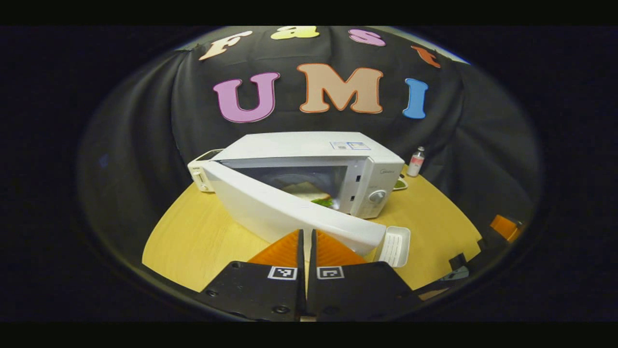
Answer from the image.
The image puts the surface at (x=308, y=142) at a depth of 369 mm.
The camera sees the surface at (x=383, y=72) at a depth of 445 mm.
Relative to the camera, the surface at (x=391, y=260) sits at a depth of 261 mm.
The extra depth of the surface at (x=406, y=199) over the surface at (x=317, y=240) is 368 mm.
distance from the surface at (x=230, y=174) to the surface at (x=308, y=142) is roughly 207 mm
